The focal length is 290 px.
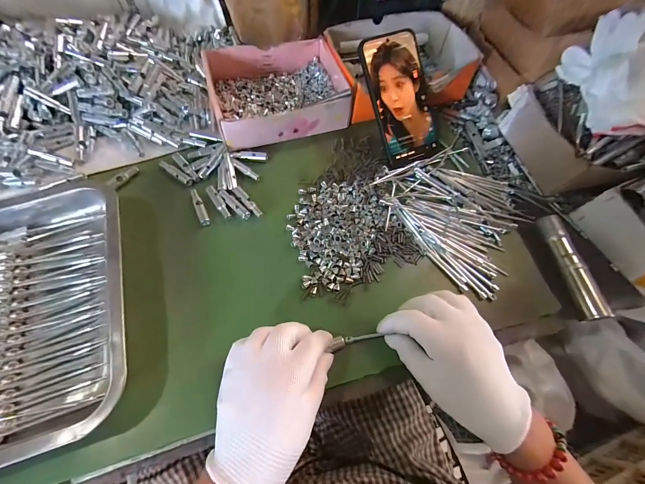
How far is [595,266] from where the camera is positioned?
34.7 cm

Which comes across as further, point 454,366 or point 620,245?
point 620,245

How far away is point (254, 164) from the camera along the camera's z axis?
1.263ft

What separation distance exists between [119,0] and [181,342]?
0.554 m

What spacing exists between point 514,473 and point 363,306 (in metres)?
0.181

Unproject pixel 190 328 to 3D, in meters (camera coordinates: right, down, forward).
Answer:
(-0.139, 0.091, 0.301)

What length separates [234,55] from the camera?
407 millimetres

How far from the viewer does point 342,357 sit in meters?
0.288

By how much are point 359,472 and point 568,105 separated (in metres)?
0.510

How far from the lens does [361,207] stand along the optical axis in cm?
35.8

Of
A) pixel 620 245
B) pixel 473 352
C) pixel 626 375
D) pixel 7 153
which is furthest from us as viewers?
pixel 626 375

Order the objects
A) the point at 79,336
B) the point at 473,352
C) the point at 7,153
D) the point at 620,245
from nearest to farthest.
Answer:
the point at 473,352 < the point at 79,336 < the point at 620,245 < the point at 7,153

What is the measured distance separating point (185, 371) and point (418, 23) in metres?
0.582

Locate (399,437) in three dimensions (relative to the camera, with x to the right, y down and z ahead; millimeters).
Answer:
(93, 235, 345)

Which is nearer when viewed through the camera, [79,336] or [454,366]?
[454,366]

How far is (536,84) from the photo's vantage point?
382 mm

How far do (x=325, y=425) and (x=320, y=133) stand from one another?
417 millimetres

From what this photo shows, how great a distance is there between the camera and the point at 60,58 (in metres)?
0.388

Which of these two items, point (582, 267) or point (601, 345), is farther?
point (601, 345)

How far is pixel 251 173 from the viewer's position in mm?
372

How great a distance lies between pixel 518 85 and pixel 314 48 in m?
0.295

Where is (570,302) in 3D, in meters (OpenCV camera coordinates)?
(0.268, 0.065, 0.310)

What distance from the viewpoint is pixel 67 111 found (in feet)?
1.294
